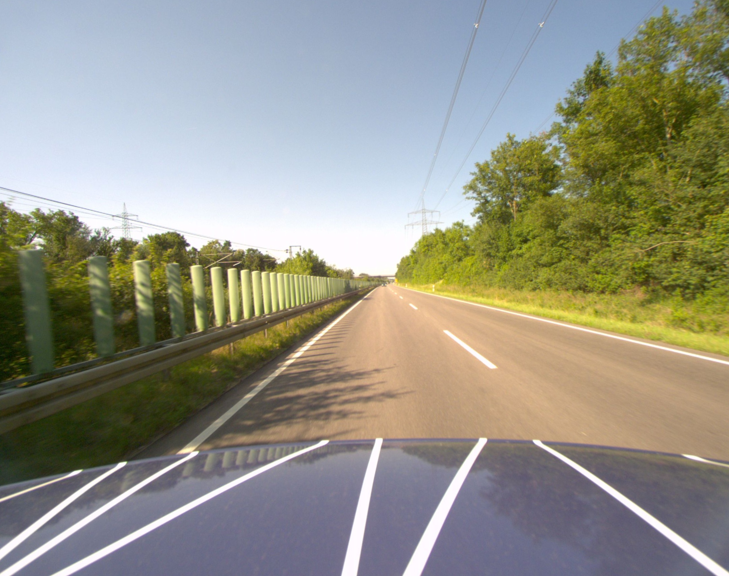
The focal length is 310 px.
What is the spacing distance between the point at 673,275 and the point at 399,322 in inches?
367

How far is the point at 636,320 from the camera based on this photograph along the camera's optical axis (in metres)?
9.42

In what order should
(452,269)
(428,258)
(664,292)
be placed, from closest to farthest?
1. (664,292)
2. (452,269)
3. (428,258)

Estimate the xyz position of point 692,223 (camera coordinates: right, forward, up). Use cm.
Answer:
(1143, 1008, 222)

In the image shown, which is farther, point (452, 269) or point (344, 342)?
point (452, 269)

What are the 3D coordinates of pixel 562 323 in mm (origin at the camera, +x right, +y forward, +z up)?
(6781, 10168, -1218)

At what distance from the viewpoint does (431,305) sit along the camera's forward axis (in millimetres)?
20091

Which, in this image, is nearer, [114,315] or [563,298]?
[114,315]

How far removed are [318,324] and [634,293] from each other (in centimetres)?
1296

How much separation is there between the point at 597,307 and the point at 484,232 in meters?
21.8

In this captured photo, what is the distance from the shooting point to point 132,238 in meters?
53.2

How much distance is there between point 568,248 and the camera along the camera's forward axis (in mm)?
15871

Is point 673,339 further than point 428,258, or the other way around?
point 428,258

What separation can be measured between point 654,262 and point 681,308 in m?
2.40

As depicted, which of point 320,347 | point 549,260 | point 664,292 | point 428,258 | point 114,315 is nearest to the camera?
point 114,315

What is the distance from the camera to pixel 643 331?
8481mm

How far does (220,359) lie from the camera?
6549 mm

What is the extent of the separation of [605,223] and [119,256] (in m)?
60.2

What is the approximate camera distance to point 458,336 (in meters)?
9.13

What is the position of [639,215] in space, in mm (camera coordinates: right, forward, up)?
(10799, 11468, 2839)

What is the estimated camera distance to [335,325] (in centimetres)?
1244

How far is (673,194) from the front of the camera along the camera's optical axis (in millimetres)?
9740

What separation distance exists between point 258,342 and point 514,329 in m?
7.86
